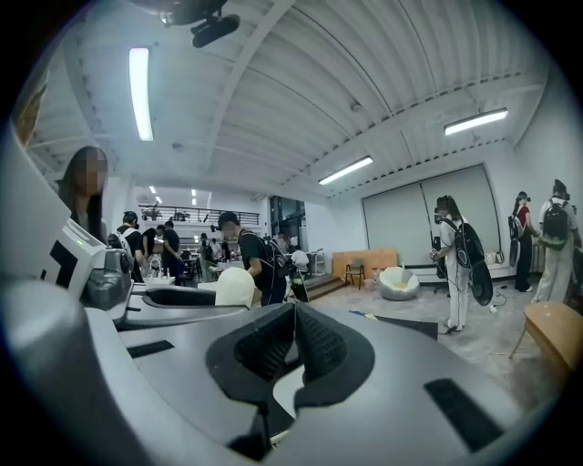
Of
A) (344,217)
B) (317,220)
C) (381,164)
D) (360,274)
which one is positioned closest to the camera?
(381,164)

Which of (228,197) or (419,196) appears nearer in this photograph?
(419,196)

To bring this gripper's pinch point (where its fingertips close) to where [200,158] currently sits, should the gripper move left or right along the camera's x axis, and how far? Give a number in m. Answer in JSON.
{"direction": "left", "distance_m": 1.884}

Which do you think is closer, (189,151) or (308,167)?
(189,151)

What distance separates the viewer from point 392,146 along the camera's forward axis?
2265 mm

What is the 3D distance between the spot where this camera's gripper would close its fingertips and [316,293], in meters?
3.660

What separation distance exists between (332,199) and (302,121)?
3546 mm

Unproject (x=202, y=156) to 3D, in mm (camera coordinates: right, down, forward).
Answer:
(-1814, -1537, 2216)

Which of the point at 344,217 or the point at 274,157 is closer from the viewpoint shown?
the point at 274,157

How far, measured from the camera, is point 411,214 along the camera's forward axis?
10.336ft

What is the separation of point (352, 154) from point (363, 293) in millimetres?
3343

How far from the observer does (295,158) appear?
275.1cm

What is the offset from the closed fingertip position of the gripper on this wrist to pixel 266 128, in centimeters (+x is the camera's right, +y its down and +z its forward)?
(-44.4, -173.8, 176.8)

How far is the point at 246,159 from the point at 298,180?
1.531 meters

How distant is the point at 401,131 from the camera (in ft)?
5.930

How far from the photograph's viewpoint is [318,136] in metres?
2.135

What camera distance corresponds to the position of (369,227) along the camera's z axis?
4116 millimetres

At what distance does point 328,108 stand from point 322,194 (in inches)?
130.26

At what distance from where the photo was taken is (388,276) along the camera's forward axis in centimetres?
287.5

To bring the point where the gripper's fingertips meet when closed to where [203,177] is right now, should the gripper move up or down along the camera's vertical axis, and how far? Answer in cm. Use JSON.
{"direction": "up", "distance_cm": 128.9}

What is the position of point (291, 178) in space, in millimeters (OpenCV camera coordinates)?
(-70, -1476, 3550)

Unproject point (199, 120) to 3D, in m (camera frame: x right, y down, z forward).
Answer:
(-1.390, -1.666, 1.444)

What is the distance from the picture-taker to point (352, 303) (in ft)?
9.125

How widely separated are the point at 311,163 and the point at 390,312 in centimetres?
349.0

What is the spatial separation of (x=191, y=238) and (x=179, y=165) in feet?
13.697

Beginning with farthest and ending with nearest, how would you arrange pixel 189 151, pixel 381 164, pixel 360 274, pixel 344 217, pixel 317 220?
pixel 317 220, pixel 344 217, pixel 360 274, pixel 381 164, pixel 189 151

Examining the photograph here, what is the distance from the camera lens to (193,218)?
18.068ft
